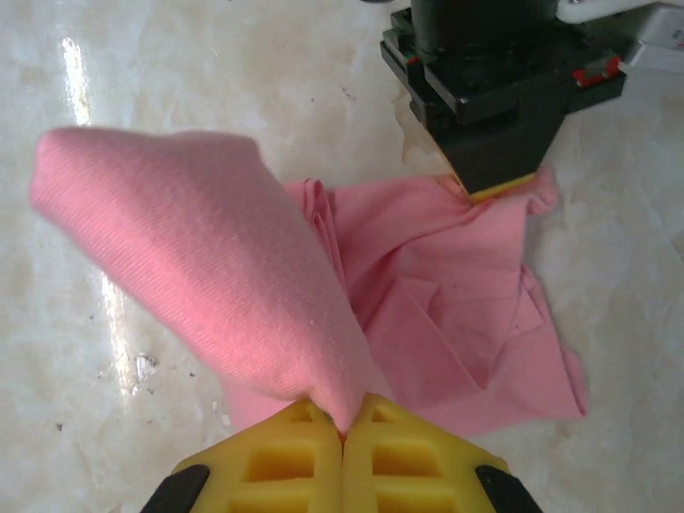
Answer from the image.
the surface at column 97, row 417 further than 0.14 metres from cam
Yes.
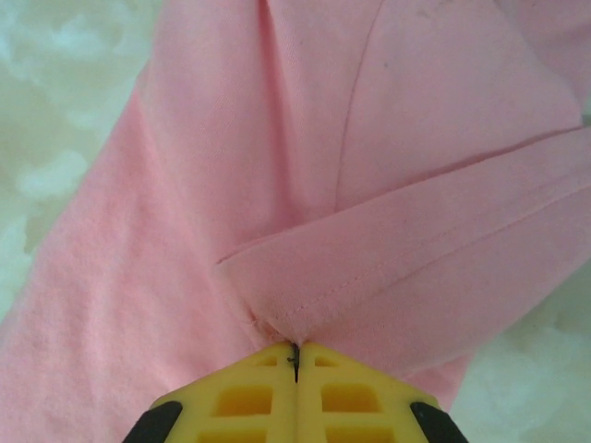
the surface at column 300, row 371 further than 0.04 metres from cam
Yes.
